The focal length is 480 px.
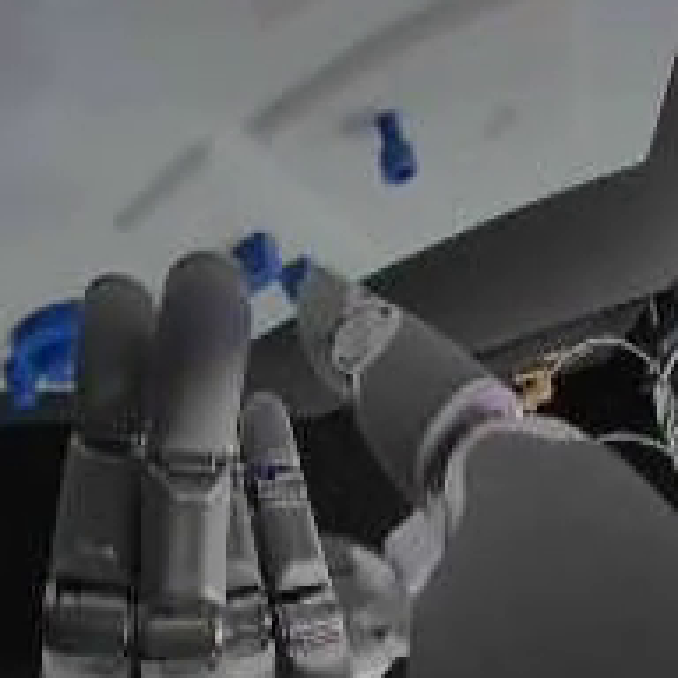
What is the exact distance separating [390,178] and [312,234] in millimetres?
81

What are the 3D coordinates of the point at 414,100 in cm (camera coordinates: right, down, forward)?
(2.6, -7.2, 17.3)

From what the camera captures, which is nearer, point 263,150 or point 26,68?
point 26,68

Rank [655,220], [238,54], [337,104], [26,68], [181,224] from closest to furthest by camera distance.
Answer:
[26,68], [238,54], [337,104], [181,224], [655,220]

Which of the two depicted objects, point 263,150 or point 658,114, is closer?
point 263,150

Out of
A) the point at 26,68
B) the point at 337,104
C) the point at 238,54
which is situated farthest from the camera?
the point at 337,104

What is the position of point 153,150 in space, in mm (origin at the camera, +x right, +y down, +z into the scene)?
(-62, -54, 156)

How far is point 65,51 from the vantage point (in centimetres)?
10.8

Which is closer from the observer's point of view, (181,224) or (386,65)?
(386,65)

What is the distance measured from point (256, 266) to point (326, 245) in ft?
0.176

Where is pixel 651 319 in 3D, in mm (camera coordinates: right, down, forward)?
(974, -103, 1320)

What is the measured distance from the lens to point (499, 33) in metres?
0.149

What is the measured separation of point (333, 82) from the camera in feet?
0.511

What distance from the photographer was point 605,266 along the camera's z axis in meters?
0.433

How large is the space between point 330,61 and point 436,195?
11.2 centimetres

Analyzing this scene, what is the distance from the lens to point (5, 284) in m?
0.181

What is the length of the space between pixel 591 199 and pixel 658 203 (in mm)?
76

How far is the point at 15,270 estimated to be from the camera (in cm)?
17.7

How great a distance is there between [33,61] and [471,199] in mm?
212

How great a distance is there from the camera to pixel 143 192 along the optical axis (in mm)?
173

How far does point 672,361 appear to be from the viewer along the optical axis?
1033 mm

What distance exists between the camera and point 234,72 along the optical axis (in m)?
0.140

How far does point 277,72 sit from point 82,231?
0.298 feet
